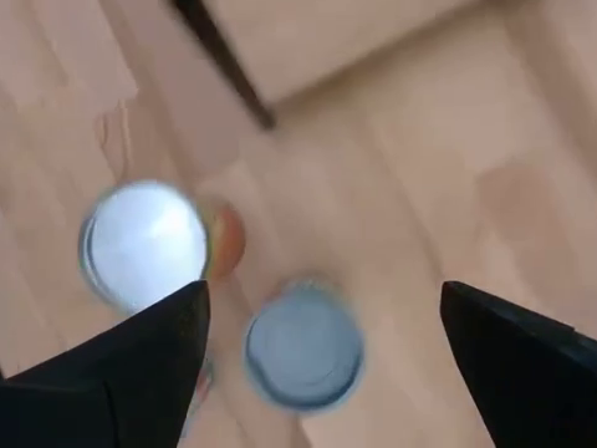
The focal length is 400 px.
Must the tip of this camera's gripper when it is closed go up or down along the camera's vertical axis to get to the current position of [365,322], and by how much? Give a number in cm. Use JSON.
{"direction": "down", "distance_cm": 5.1}

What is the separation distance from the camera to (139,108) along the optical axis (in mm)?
295

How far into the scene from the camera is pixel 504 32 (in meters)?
0.282

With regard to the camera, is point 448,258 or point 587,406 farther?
point 448,258

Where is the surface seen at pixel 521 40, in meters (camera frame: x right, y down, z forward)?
(0.156, -0.128, 0.281)

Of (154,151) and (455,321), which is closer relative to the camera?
(455,321)

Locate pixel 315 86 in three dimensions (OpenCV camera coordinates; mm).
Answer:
(10, -85, 249)

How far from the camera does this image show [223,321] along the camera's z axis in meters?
0.292

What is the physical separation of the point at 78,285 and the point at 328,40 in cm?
24.6

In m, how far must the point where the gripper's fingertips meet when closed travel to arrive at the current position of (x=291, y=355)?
0.107

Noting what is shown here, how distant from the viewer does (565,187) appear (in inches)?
11.06

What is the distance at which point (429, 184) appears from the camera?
0.935 ft

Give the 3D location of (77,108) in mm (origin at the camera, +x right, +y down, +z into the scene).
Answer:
(-165, -86, 297)

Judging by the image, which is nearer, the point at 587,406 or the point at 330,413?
the point at 587,406

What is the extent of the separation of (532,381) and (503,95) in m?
0.261

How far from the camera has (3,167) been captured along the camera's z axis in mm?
300

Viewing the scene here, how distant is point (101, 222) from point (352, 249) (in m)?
0.165

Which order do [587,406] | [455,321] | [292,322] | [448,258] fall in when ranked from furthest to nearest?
[448,258] → [292,322] → [455,321] → [587,406]

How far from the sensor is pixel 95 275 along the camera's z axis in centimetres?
19.7

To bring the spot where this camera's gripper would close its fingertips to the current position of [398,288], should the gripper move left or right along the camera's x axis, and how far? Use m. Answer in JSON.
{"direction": "right", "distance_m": 0.062}

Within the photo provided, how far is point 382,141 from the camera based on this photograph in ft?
0.939

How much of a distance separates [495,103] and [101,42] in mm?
289

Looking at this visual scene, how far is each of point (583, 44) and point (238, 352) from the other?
326 millimetres

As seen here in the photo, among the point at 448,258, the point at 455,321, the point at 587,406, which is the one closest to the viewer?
the point at 587,406

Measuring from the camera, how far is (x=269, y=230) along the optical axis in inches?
11.43

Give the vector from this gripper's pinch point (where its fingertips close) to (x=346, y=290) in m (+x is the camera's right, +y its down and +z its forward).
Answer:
(0.025, 0.028, 0.179)

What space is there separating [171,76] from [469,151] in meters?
0.221
